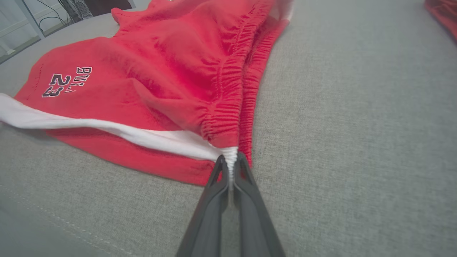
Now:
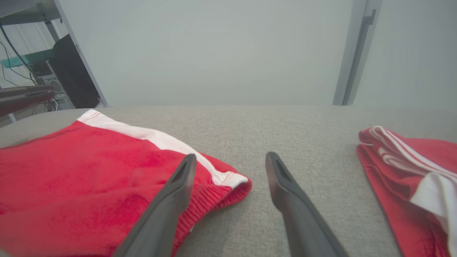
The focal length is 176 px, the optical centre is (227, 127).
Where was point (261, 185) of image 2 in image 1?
[337, 21]
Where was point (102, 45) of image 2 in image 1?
out of view
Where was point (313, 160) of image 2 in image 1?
[382, 9]
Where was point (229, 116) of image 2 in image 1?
out of view
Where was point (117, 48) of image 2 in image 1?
out of view
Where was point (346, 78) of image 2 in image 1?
out of view
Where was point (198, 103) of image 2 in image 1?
hidden
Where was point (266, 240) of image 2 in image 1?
[350, 42]
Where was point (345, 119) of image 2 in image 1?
out of view
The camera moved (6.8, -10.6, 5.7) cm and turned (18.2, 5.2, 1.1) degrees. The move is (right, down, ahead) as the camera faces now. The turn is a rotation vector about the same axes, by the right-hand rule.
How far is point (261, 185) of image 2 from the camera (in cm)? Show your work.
In image 1: (337, 21)
Lens distortion: small
Without the rotation = (337, 21) rotated by (-18.2, -5.2, -1.1) degrees = (303, 88)
Parallax in y = 88 − 185 = -97 px
Pixels from centre = 88 − 127 = -39 px
Depth = (focal length × move down − pixels from centre × move ahead) ÷ parallax = (176 × (-10.6) − (-39) × 5.7) ÷ (-97) = (-1865.6 − (-222.3)) ÷ (-97) = -1643.3 ÷ (-97) = 16.9 cm
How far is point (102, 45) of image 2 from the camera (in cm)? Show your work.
In image 1: out of view, so can't triangulate
Depth ≈ 63.1 cm
